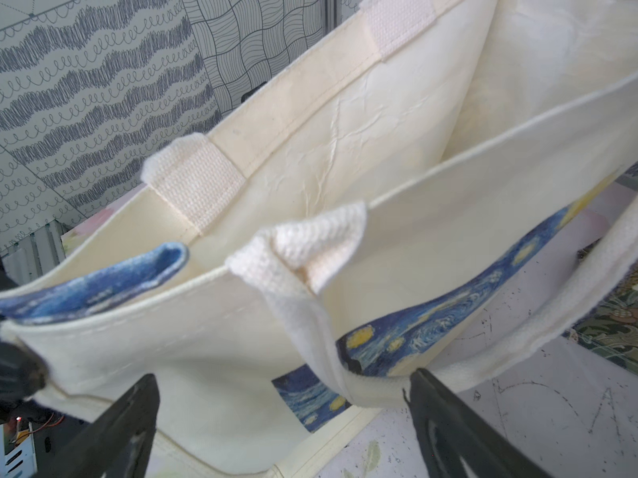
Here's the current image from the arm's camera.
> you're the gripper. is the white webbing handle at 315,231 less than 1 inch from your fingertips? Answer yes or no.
No.
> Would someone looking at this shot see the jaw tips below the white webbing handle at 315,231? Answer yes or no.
Yes.
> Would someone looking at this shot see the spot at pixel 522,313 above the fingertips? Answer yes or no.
Yes.
